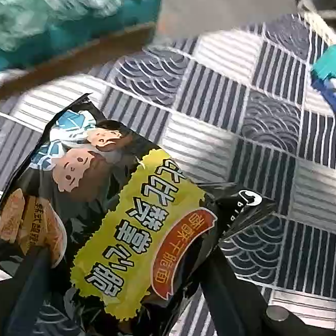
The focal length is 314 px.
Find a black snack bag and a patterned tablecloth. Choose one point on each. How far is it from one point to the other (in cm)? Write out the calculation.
Black snack bag: at (114, 214), depth ≈ 11.3 cm
Patterned tablecloth: at (278, 133), depth ≈ 31.7 cm
Gap in the image plane ≈ 18.6 cm
Depth gap = 31.7 − 11.3 = 20.4 cm
Straight-line distance = √(gap in the image plane² + depth gap²) = √(18.6² + 20.4²) = 27.6 cm
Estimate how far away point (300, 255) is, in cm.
26.0
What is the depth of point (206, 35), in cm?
34.5
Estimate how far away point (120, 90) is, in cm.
32.2
